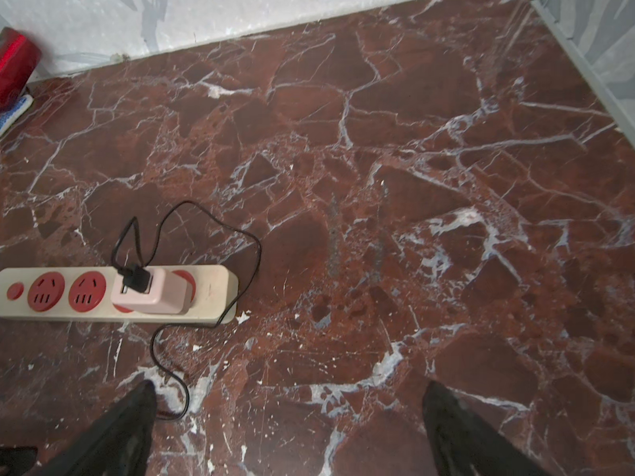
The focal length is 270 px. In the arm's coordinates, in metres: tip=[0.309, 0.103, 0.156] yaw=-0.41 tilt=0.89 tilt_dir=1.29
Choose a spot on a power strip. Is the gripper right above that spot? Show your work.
Power strip: at (27, 294)
Spot straight below the gripper: (315, 379)
Gap right in the image ≈ -0.278 m
Gap up in the image ≈ 0.066 m
Image right, in the arm's axes = (cos(yaw), sin(yaw)) = (cos(-0.41), sin(-0.41)) = (0.917, -0.399)
Image up, in the arm's axes = (-sin(yaw), cos(yaw)) = (0.399, 0.917)
Move = gap right × image right + gap up × image up = -0.278 × (0.917, -0.399) + 0.066 × (0.399, 0.917) = (-0.229, 0.171) m
Target = tip + move = (0.309, 0.103) + (-0.229, 0.171) = (0.080, 0.274) m
Length of the move = √((-0.229)² + 0.171²) = 0.286 m
Lined up (within 0.02 m)? 0.286 ≥ 0.02, so no
